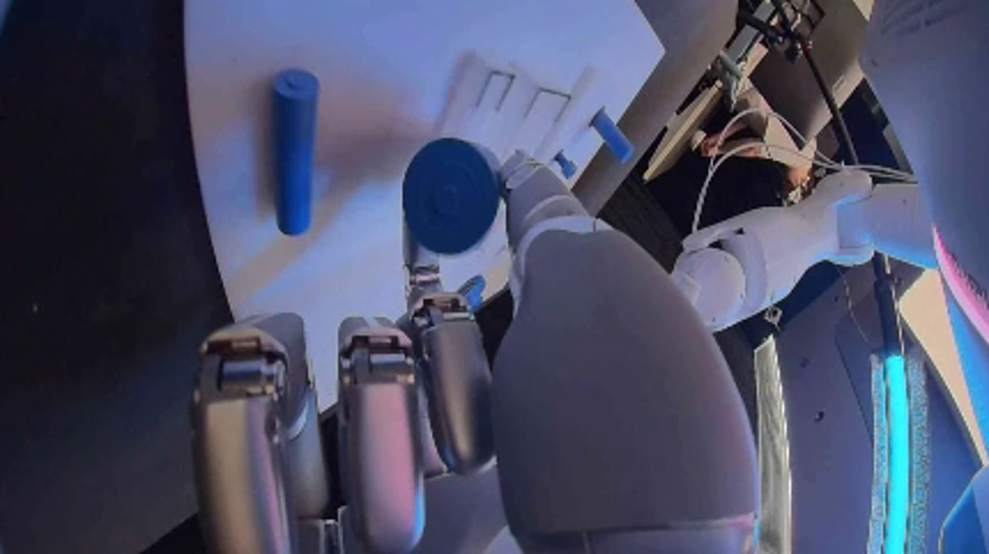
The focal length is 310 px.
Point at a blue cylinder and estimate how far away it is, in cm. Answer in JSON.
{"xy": [295, 90], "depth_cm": 7.1}
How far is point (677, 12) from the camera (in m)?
0.242
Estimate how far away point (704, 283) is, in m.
0.323
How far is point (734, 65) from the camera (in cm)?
97.2
